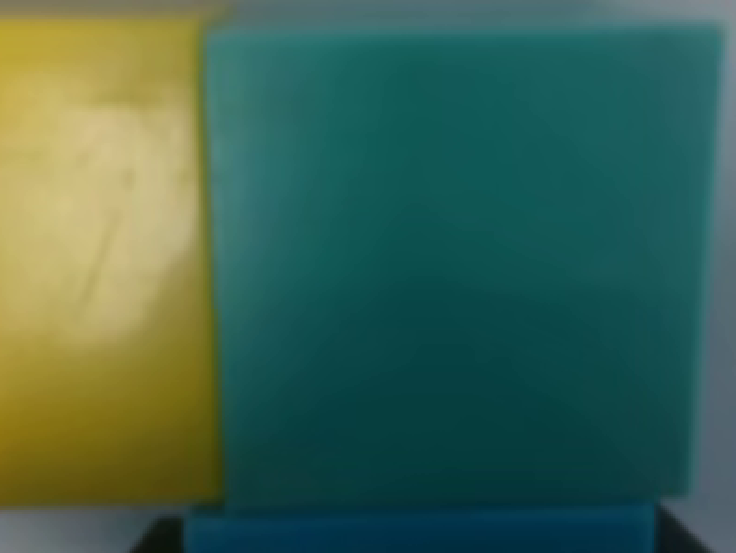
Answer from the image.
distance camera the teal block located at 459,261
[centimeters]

I'd estimate 9.1 centimeters.

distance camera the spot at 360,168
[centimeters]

I'd estimate 8.8 centimeters.

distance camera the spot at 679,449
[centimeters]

I'd estimate 9.6 centimeters.

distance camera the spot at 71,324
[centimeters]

I'd estimate 9.0 centimeters.

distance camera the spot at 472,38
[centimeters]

I'd estimate 8.6 centimeters.

